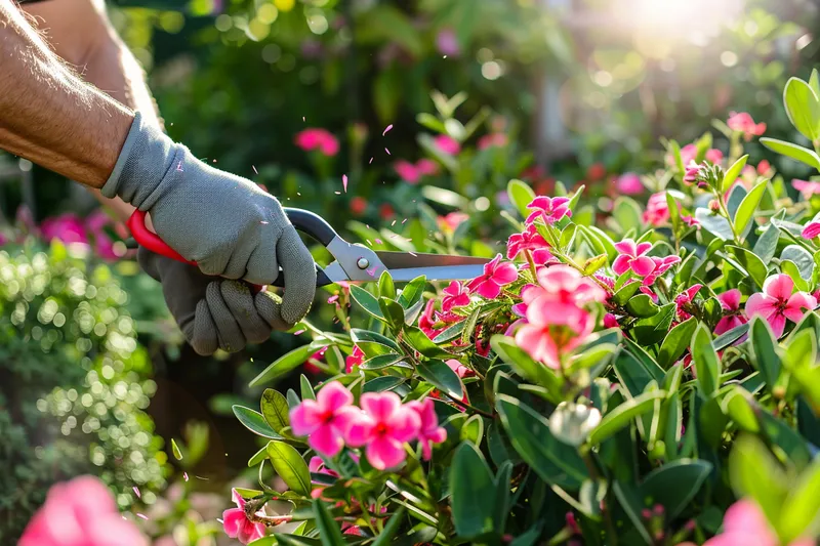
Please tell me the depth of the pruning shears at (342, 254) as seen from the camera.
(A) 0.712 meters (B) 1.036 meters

(B) 1.036 meters

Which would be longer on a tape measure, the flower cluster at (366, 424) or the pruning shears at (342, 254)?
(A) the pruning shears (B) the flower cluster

(A) the pruning shears

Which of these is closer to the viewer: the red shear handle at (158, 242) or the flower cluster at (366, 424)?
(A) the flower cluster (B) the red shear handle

(A) the flower cluster

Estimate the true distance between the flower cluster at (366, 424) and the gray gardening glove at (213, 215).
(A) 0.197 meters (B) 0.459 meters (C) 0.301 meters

(C) 0.301 meters

